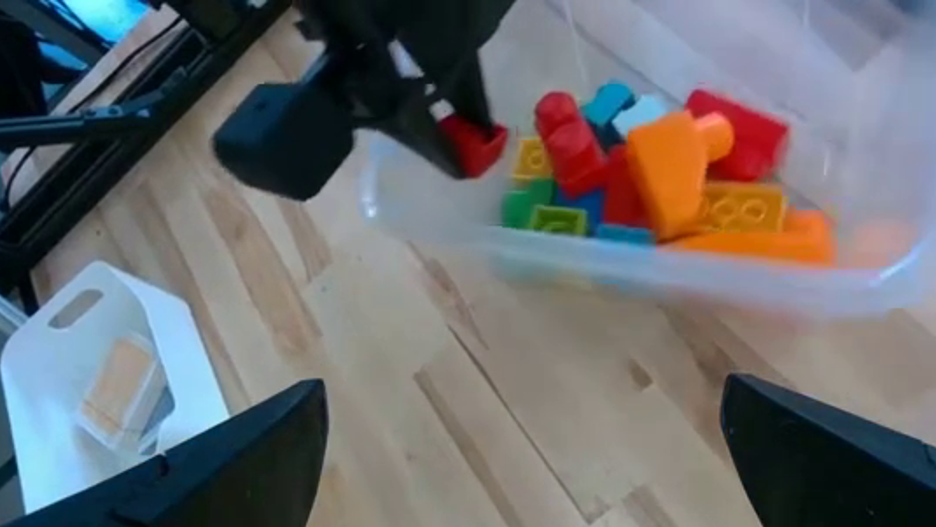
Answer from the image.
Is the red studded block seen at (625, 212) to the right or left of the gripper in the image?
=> right
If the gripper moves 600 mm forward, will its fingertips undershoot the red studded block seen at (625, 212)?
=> no
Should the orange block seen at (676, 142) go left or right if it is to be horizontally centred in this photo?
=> left
